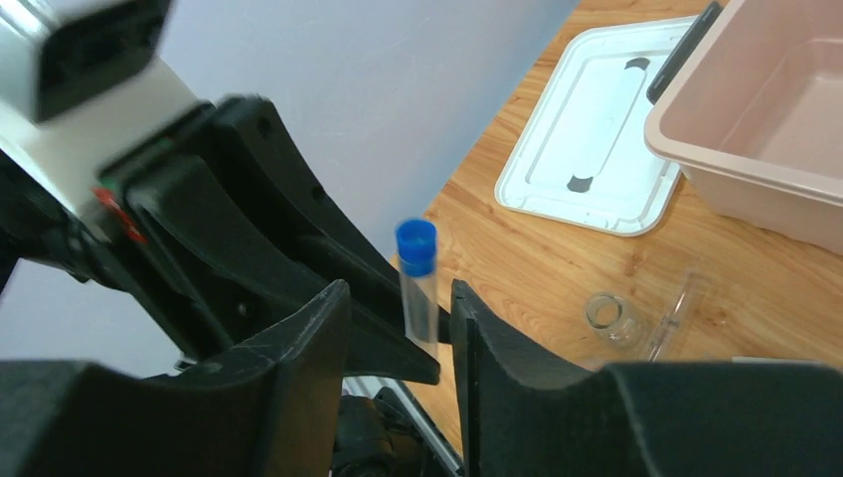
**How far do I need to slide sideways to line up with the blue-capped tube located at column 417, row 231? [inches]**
Right by 0.2 inches.

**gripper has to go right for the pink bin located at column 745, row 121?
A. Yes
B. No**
A. Yes

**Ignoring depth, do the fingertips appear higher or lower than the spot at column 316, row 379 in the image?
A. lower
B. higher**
B. higher

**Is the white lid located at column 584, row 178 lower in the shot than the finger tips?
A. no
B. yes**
A. no

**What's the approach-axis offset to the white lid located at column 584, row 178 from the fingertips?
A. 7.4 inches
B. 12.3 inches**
B. 12.3 inches

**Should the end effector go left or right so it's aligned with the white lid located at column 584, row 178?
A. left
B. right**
B. right

